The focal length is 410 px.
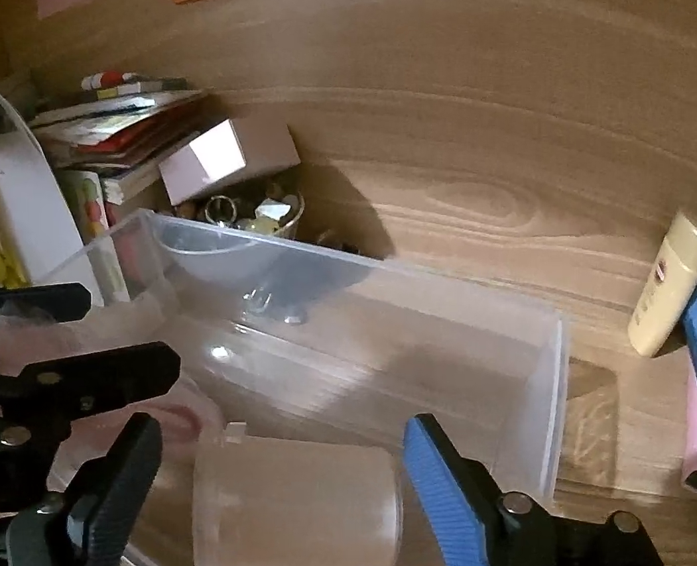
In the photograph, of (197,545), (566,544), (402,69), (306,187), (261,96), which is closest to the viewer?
(566,544)

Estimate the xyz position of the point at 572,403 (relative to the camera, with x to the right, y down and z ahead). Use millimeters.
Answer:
(137, 67, 211)

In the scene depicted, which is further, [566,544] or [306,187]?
[306,187]

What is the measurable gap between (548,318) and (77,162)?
289 mm

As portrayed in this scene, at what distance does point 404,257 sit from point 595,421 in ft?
0.612

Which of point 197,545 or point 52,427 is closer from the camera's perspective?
point 52,427

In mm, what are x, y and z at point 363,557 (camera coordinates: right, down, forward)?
(8, 87, 111)

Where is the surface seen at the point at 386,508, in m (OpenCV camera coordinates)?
(0.014, 0.072, 0.117)

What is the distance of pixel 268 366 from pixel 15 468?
181mm

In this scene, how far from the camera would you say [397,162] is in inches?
11.09

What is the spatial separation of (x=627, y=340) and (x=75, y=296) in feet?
1.147

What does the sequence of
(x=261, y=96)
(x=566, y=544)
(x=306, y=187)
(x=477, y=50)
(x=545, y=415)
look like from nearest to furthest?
(x=566, y=544), (x=545, y=415), (x=477, y=50), (x=261, y=96), (x=306, y=187)

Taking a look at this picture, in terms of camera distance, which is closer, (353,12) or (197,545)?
(197,545)

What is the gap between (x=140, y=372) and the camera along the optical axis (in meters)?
0.111

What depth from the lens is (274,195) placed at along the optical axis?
27.8cm

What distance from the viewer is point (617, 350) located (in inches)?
9.58

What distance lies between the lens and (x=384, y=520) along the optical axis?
4.52 inches

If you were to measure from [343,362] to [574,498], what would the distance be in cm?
15.4

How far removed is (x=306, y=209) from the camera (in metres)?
0.325

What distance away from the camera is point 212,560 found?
96 mm

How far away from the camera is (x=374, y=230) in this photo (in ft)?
1.041

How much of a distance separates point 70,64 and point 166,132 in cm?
18.6

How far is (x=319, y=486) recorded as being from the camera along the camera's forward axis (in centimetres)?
11.8
